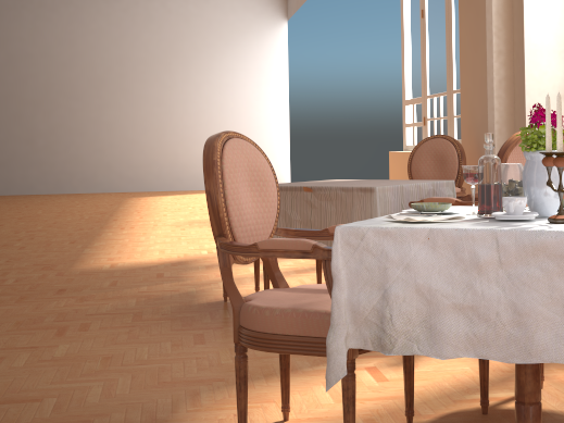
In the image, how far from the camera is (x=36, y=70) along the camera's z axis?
1922cm

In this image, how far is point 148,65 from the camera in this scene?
1947 cm

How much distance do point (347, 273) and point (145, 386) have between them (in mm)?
1486

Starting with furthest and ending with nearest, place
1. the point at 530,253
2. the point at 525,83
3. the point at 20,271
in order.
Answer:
the point at 20,271 > the point at 525,83 > the point at 530,253

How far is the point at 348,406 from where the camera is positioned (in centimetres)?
261

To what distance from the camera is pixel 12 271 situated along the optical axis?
23.6ft

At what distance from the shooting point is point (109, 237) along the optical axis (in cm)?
971

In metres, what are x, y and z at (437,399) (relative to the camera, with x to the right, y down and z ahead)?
(0.53, 0.64, 3.34)

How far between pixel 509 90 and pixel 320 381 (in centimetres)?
260

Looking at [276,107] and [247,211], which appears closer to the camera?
[247,211]

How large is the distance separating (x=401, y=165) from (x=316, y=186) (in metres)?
4.56

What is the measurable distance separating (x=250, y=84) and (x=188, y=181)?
2348mm

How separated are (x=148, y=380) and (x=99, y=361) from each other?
16.8 inches

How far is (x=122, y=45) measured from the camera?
19.4 m

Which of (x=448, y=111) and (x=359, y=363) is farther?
(x=448, y=111)

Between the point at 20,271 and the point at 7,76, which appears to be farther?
the point at 7,76

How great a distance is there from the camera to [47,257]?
807 centimetres

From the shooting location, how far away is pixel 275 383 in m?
3.64

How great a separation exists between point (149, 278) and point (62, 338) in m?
2.00

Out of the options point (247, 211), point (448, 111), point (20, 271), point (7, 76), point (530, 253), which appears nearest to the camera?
point (530, 253)

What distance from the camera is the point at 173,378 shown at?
148 inches

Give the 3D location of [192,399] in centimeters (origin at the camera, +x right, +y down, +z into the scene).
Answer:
(-31, 65, 344)

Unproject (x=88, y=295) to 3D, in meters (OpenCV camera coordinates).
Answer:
(-1.17, 0.50, 5.93)
